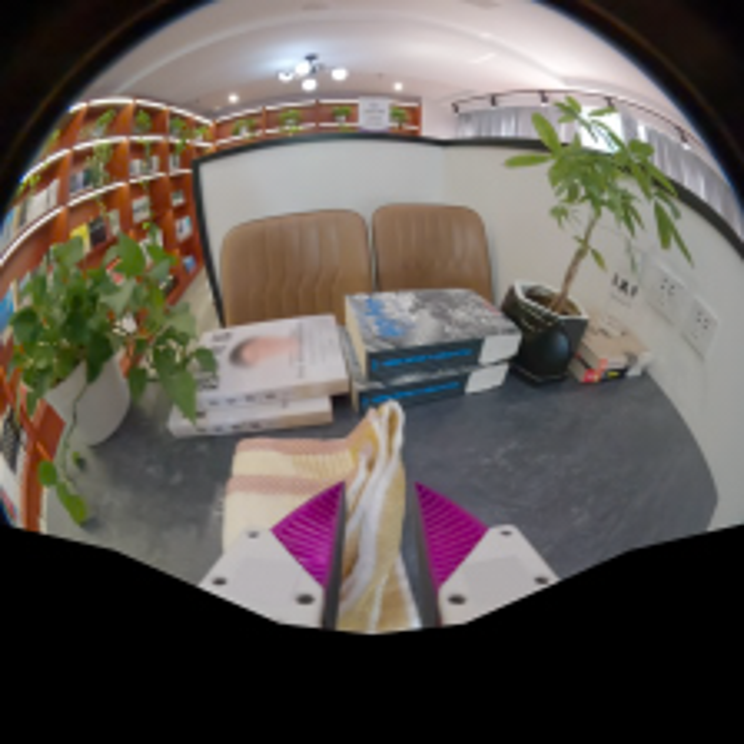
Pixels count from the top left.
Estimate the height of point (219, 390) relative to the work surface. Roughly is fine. 49 mm
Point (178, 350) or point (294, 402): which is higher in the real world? point (178, 350)
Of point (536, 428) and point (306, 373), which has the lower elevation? point (536, 428)
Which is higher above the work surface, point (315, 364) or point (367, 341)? point (367, 341)
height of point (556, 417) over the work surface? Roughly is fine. 0 mm
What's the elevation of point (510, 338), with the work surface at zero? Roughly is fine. 77 mm
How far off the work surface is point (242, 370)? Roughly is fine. 50 mm
